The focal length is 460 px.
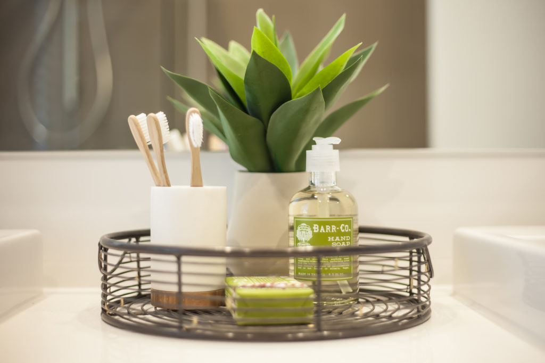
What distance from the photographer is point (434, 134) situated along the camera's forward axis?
0.75 m

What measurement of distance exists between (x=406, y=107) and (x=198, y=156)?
39 centimetres

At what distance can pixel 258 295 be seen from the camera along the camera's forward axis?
432mm

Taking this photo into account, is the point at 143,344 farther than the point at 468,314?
No

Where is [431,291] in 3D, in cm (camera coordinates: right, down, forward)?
(24, 17, 70)

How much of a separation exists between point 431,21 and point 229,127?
414 mm

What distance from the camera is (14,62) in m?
0.78

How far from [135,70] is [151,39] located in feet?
0.19

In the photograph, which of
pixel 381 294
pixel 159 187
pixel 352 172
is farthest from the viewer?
pixel 352 172

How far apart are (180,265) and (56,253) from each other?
404 millimetres

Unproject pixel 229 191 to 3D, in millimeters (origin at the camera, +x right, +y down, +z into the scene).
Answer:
(-69, 16, 737)

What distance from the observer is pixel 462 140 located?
29.7 inches

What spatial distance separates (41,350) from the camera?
431 millimetres

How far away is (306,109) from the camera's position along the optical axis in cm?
53

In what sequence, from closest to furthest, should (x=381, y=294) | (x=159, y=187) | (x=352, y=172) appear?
(x=159, y=187)
(x=381, y=294)
(x=352, y=172)

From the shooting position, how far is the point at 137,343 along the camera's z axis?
431 mm

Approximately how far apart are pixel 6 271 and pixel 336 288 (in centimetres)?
41

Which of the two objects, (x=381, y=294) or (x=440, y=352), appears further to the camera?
(x=381, y=294)

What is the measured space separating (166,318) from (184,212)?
0.37 ft

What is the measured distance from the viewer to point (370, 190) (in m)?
0.75

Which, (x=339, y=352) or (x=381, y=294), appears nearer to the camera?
(x=339, y=352)

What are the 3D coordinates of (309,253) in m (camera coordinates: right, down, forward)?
(0.03, 0.07, 0.42)

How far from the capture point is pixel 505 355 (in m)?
0.42
